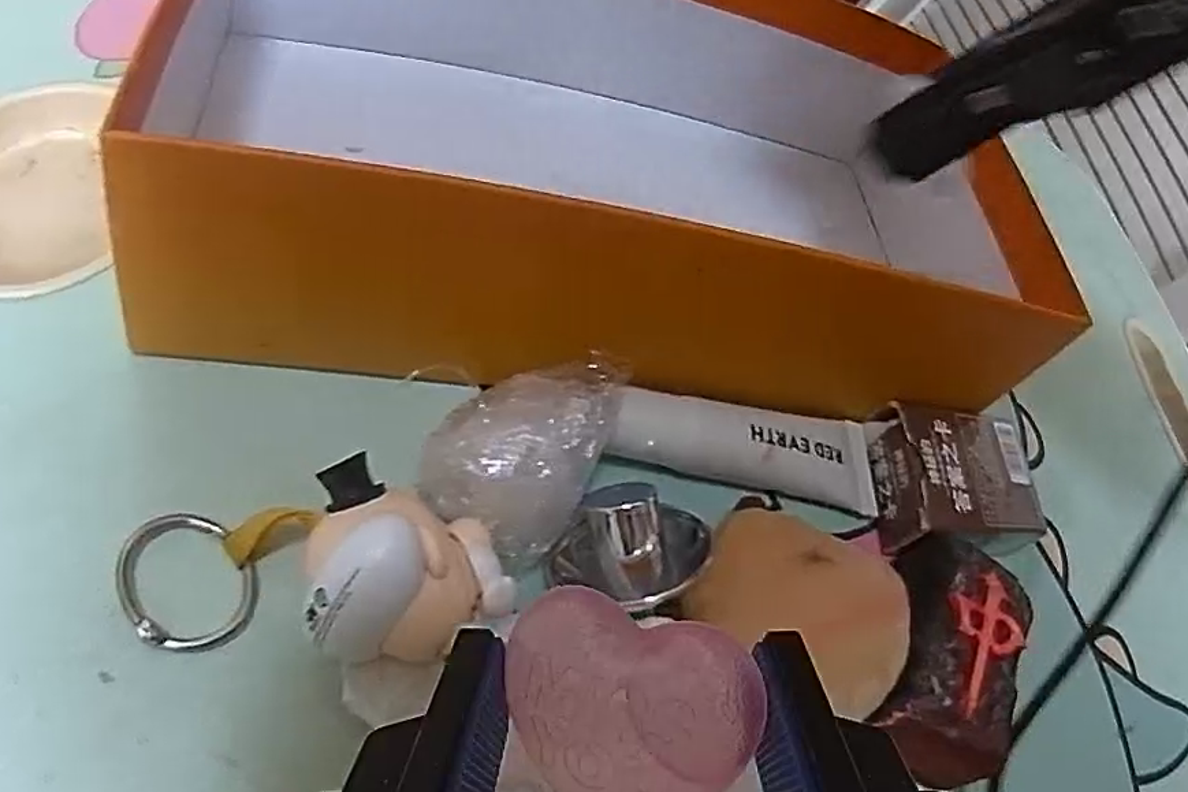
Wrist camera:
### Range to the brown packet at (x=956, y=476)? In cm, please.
22.6 cm

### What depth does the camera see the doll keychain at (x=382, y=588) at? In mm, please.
142 mm

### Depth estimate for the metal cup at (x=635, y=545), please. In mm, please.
176 mm

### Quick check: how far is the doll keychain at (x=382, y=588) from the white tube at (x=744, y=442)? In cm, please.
10.2 cm

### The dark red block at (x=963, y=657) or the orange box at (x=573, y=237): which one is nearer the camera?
the orange box

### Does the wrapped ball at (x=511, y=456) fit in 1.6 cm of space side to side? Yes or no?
no

